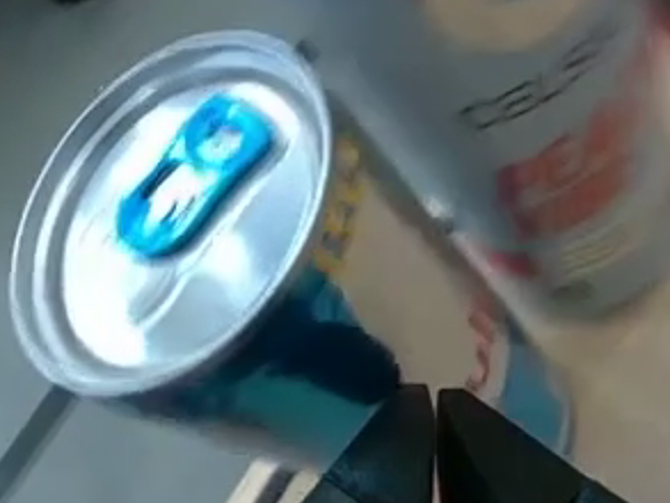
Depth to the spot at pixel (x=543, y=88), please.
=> 11.8 centimetres
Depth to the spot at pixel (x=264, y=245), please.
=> 9.0 centimetres
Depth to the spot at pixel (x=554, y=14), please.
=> 10.7 centimetres
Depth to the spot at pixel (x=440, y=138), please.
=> 12.8 centimetres
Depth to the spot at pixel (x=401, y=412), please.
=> 9.2 centimetres
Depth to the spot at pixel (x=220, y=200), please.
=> 9.6 centimetres
